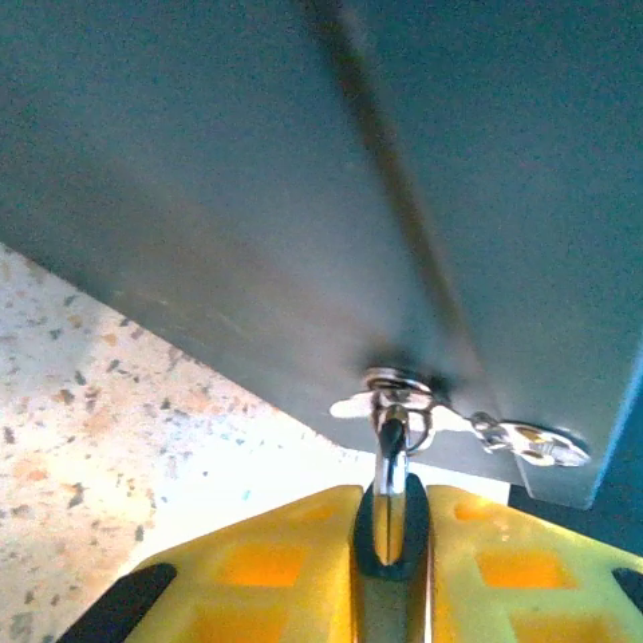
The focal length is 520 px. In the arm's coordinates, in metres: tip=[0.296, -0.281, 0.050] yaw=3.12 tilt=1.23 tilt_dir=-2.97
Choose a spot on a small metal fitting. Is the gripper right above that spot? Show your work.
Small metal fitting: at (394, 395)
Where the gripper would land: (209, 468)
Offset right in the image ~ -0.006 m (as if seen from straight overhead; perspective puts the point's pixel right of the landing spot)
Offset up in the image ~ 0.026 m
Image right, in the arm's axes = (cos(yaw), sin(yaw)) = (cos(3.12), sin(3.12)) = (-1.000, 0.022)
Image up, in the arm's axes = (-sin(yaw), cos(yaw)) = (-0.022, -1.000)
Move = offset right * image right + offset up * image up = -0.006 * (-1.000, 0.022) + 0.026 * (-0.022, -1.000) = (0.005, -0.026) m
Goal = tip + move = (0.296, -0.281) + (0.005, -0.026) = (0.301, -0.307) m
Distance to move = sqrt(0.005**2 + (-0.026)**2) = 0.026 m
Lined up (within 0.02 m)? 0.026 >= 0.02, so no
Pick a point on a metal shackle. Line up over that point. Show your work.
Metal shackle: at (390, 469)
Where the gripper would land: (209, 468)
Offset right in the image ~ -0.012 m (as if seen from straight overhead; perspective puts the point's pixel right of the landing spot)
Offset up in the image ~ 0.018 m
Image right, in the arm's axes = (cos(yaw), sin(yaw)) = (cos(3.12), sin(3.12)) = (-1.000, 0.022)
Image up, in the arm's axes = (-sin(yaw), cos(yaw)) = (-0.022, -1.000)
Move = offset right * image right + offset up * image up = -0.012 * (-1.000, 0.022) + 0.018 * (-0.022, -1.000) = (0.012, -0.018) m
Goal = tip + move = (0.296, -0.281) + (0.012, -0.018) = (0.308, -0.299) m
Distance to move = sqrt(0.012**2 + (-0.018)**2) = 0.022 m
Lined up before the move (within 0.02 m)? 0.022 >= 0.02, so no
